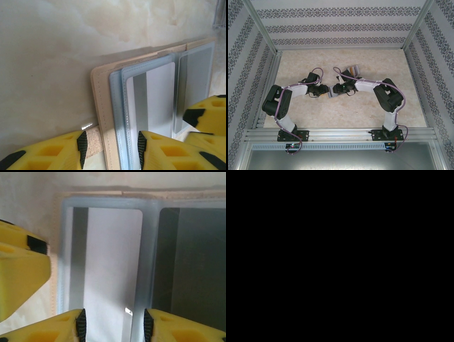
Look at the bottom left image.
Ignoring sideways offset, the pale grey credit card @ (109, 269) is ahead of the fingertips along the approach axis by 0.033 metres.
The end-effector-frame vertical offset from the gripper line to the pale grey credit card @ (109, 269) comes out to 0.008 metres up.
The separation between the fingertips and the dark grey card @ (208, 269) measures 0.051 metres.
